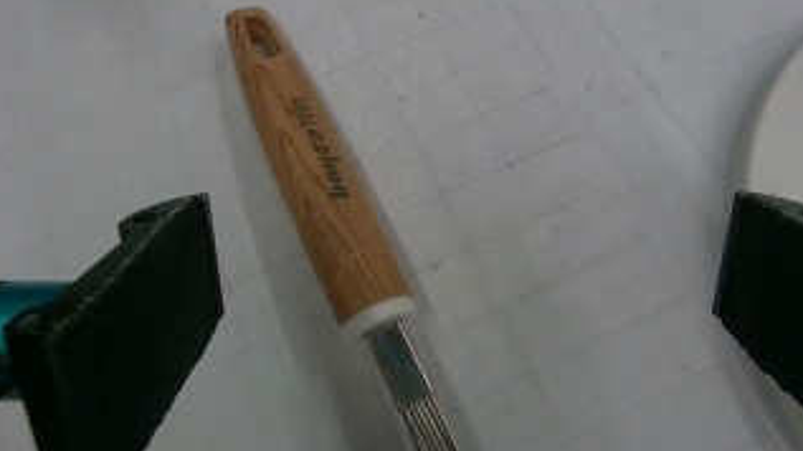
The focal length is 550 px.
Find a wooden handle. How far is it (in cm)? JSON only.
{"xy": [345, 244], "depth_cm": 14.4}
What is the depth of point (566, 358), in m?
0.153
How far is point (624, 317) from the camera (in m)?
0.156
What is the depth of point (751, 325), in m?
0.088
